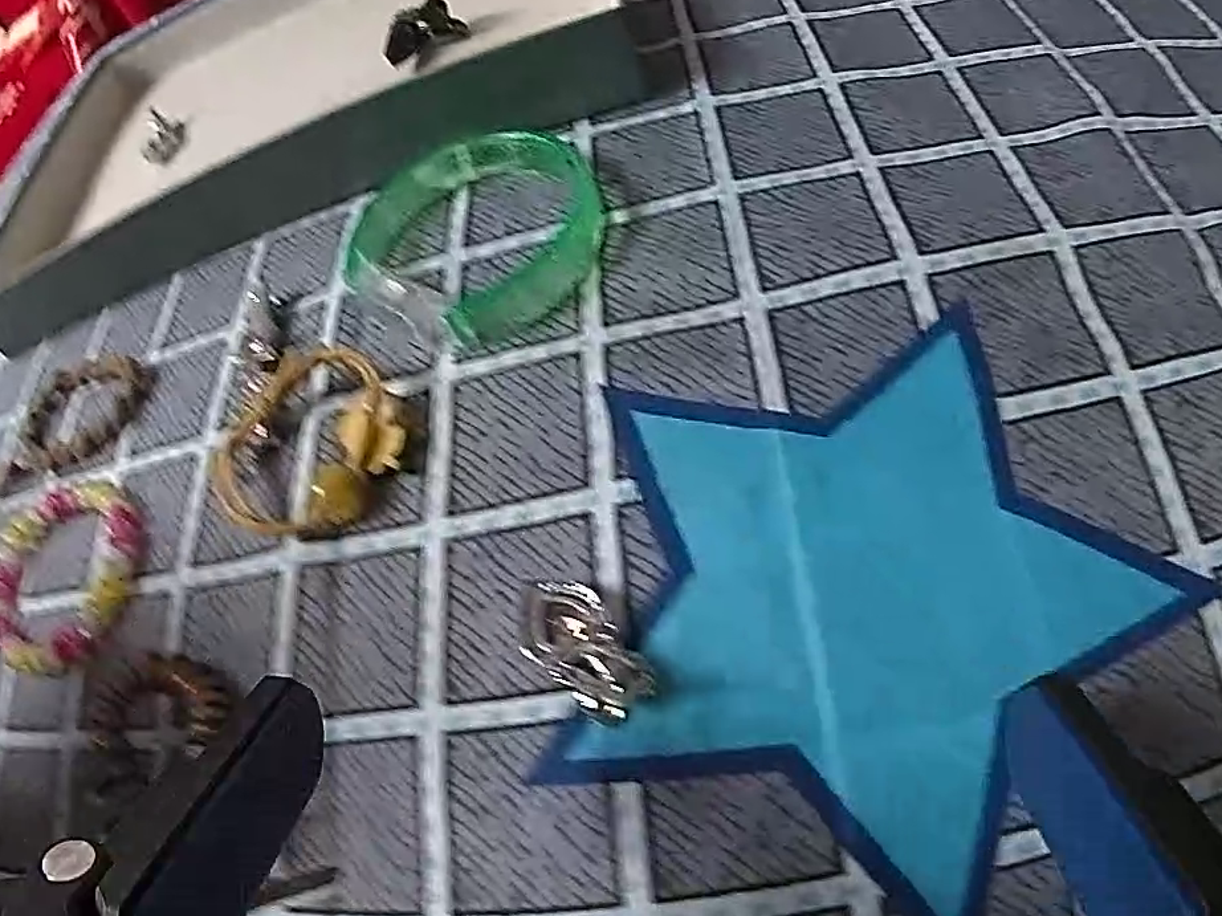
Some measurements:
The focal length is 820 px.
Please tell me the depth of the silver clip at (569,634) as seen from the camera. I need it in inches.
6.1 in
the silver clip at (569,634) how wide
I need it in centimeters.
1.7 cm
